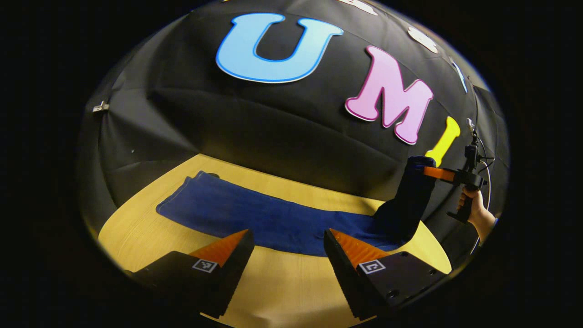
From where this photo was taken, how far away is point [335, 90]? 33.5 centimetres
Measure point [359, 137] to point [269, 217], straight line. 37.5 centimetres
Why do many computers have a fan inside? The fan moves air to keep the parts from getting too hot.
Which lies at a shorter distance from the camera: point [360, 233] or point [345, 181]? point [360, 233]
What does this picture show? A wide-angle view shows grippers working with a dark blue cloth item on a wooden table in front of a black backdrop.
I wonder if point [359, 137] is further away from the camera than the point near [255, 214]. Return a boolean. true
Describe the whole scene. A dark blue piece of fabric lies on a light wooden table, with one end lifted by a hand-held gripper on the right. Two dark gripper fingers with orange inner parts and square markers reach in from the bottom. Behind the table is a black backdrop with large colourful letters on it.
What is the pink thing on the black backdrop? A letter M
